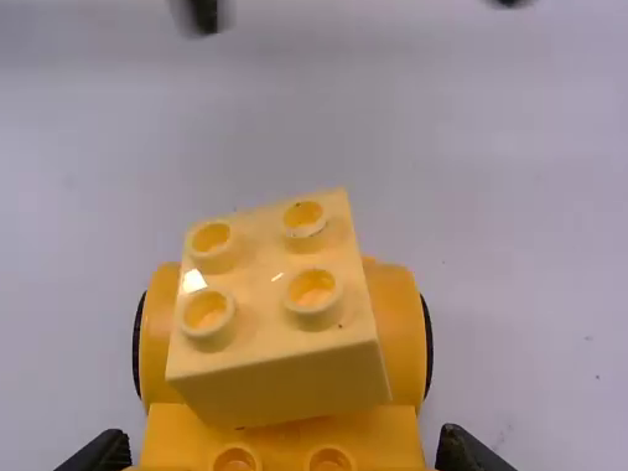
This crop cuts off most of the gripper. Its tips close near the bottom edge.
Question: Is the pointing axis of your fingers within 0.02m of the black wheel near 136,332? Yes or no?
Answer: no

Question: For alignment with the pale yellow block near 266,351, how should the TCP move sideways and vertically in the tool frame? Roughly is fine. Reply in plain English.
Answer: The gripper is lined up with the pale yellow block near 266,351 once it moves 0.00m to the left and 0.03m up.

